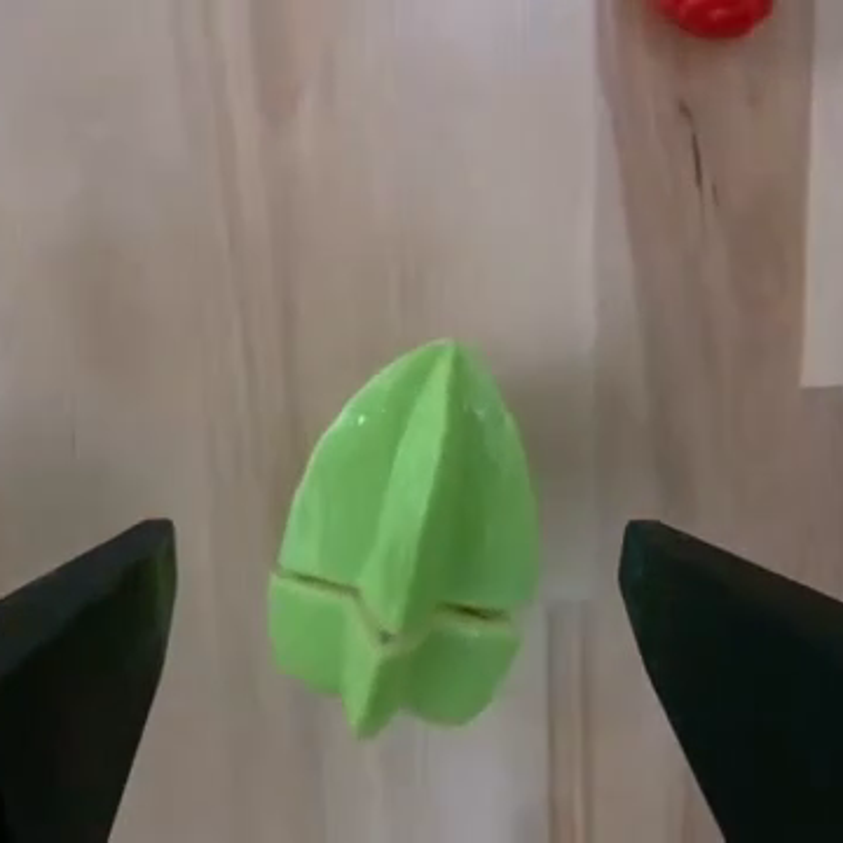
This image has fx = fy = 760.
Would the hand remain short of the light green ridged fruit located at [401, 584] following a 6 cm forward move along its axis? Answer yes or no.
no
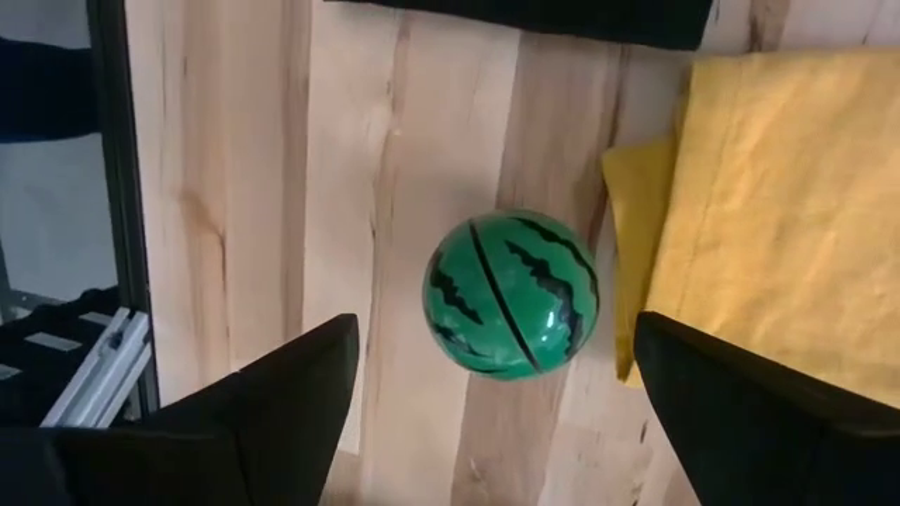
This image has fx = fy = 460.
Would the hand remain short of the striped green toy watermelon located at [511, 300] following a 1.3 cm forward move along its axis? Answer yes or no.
yes
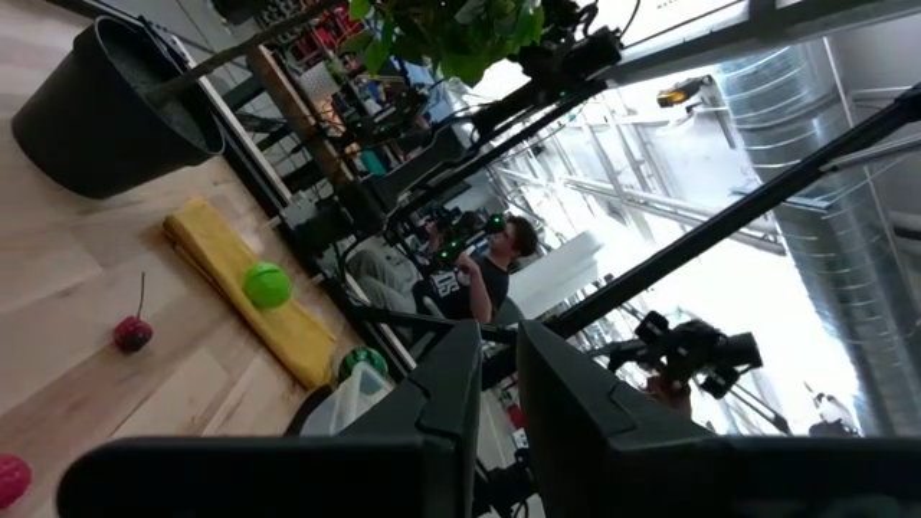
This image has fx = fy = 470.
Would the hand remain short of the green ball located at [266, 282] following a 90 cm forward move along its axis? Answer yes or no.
no
